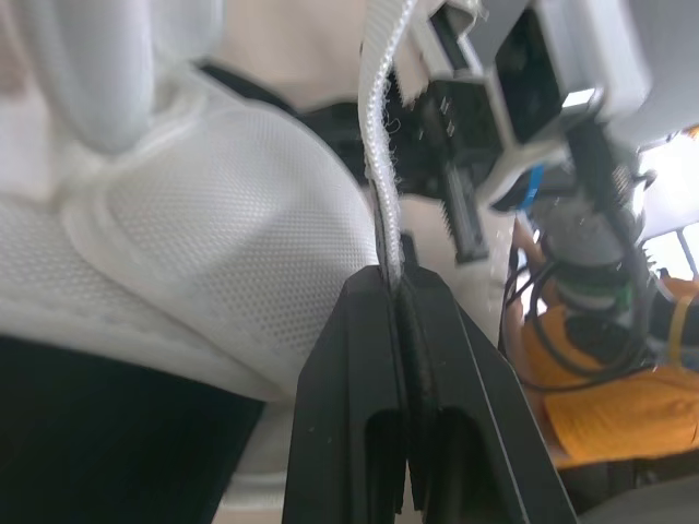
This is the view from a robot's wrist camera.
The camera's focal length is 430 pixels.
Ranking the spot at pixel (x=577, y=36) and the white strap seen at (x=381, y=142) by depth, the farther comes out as the spot at pixel (x=577, y=36).
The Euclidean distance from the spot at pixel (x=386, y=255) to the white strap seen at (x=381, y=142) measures 0.8 inches.
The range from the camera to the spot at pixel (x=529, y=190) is 8.7 inches.
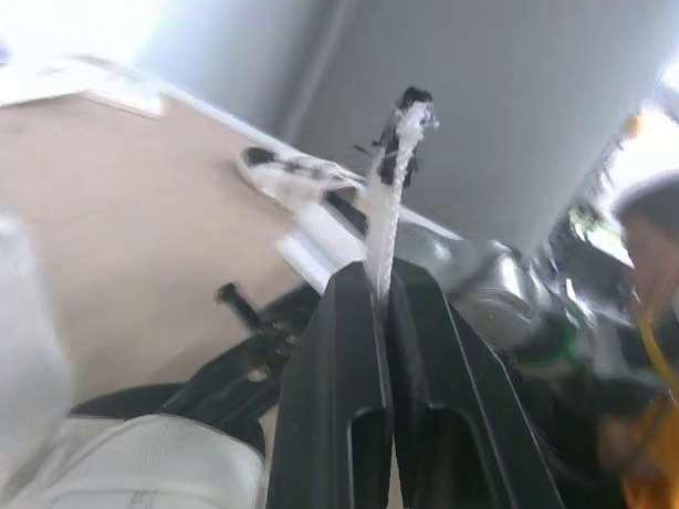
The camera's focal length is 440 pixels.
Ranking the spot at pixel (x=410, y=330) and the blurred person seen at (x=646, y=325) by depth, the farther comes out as the blurred person seen at (x=646, y=325).
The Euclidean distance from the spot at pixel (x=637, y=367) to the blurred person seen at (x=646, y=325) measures 1.2 inches.
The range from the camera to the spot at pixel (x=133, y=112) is 22.3 inches.
